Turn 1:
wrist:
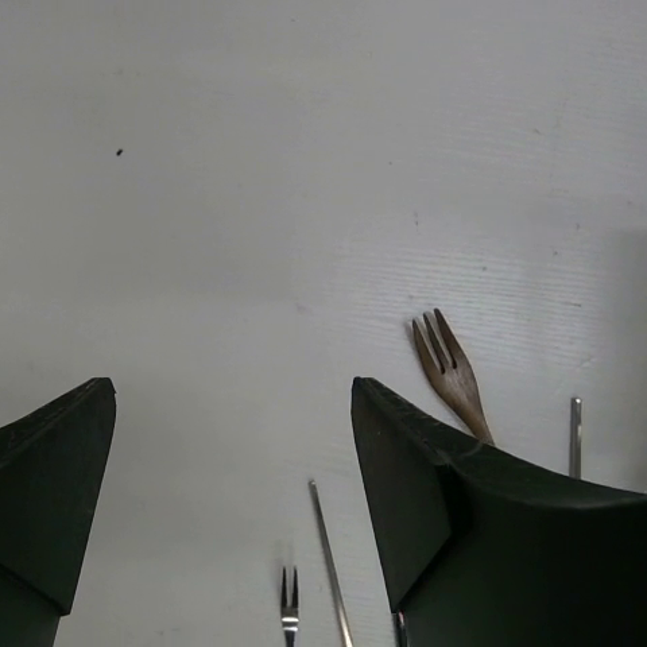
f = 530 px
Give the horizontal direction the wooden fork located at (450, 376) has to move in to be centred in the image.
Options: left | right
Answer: left
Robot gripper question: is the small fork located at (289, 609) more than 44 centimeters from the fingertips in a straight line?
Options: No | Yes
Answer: No
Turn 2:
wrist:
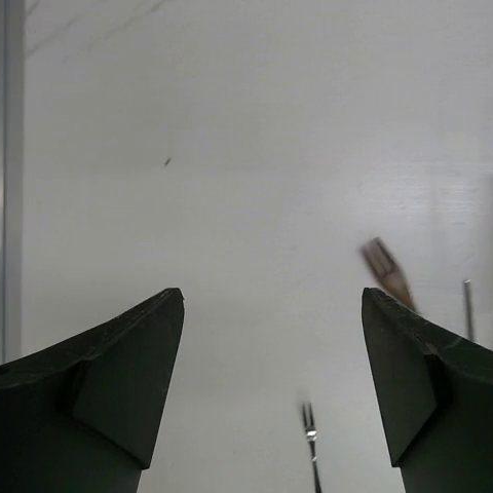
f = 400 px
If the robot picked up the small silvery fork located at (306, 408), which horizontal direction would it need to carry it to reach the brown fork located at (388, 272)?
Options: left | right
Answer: right
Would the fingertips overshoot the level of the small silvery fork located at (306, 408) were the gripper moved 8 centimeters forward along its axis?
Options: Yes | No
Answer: Yes
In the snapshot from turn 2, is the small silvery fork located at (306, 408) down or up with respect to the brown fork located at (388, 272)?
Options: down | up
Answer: down
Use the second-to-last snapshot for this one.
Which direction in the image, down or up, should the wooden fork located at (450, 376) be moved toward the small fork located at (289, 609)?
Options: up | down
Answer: down
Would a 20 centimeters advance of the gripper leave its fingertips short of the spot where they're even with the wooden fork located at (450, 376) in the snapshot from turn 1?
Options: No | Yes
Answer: No
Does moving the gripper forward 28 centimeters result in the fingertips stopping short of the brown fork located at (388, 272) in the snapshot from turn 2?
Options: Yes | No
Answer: No
